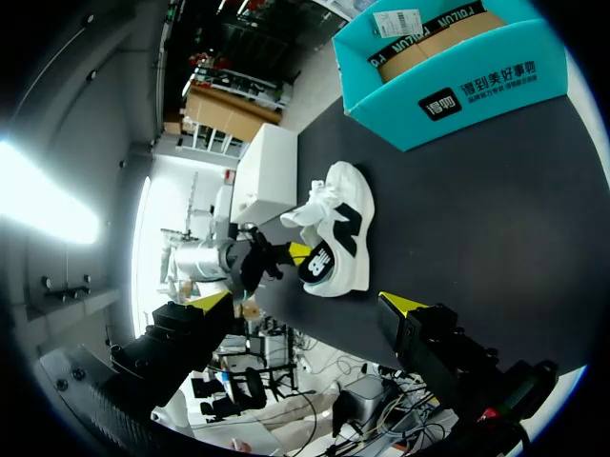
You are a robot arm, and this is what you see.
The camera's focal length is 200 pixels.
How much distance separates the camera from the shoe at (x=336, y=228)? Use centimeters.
Estimated at 36.8 centimeters.
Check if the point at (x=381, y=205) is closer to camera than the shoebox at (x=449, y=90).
No
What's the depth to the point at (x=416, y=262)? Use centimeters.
It's 29.8 centimeters away.
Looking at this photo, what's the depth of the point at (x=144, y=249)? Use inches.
About 136.8 inches.
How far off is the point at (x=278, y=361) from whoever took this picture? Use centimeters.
That's 177.1 centimeters.
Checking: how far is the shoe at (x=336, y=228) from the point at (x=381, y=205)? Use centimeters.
Best guess: 10.5 centimeters.
